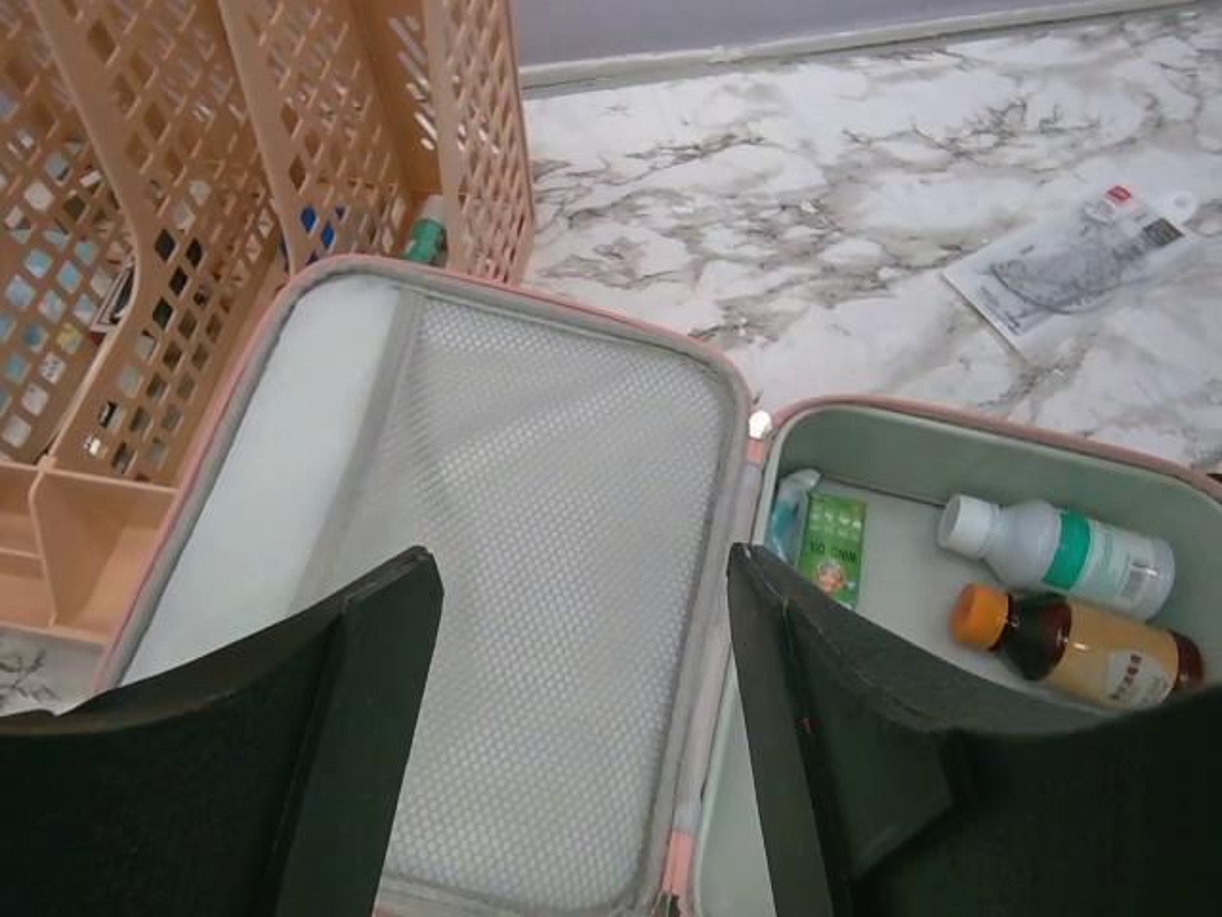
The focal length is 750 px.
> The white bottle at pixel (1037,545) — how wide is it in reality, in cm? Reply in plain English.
3.9 cm or so.
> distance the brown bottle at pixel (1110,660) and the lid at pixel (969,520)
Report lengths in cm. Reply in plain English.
It's about 8.5 cm.
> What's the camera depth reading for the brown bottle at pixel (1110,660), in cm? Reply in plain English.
Looks like 33.4 cm.
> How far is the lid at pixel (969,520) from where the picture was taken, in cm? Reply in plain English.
It's about 36.9 cm away.
